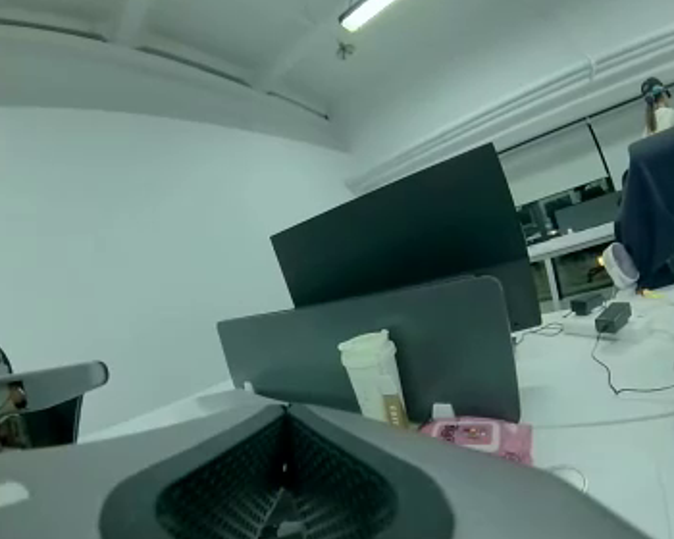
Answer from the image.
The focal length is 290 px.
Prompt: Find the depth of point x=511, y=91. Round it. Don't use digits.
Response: two hundred twenty-four centimetres

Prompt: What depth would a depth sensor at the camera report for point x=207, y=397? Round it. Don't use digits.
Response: seventy-six centimetres

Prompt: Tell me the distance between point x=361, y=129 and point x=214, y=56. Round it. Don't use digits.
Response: one hundred eighty-four centimetres

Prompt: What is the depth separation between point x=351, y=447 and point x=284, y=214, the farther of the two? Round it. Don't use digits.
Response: two hundred thirty-four centimetres

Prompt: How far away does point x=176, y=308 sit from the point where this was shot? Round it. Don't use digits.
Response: one hundred fifty-three centimetres

